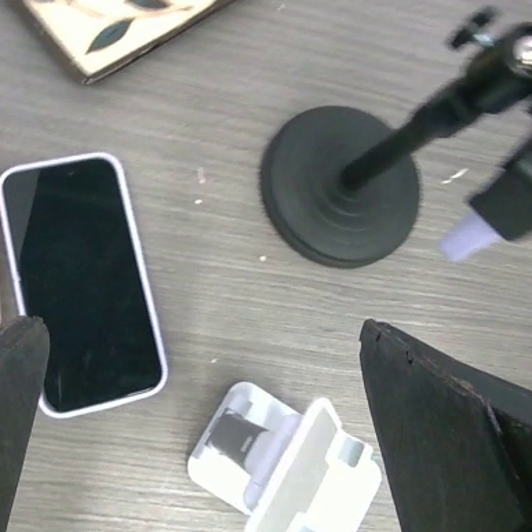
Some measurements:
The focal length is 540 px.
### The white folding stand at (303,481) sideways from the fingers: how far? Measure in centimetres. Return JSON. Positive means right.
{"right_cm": 4.3}

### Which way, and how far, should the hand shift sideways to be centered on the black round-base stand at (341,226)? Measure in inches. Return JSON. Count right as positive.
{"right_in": 3.4}

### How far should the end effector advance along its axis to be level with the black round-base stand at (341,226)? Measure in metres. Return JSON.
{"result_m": 0.157}

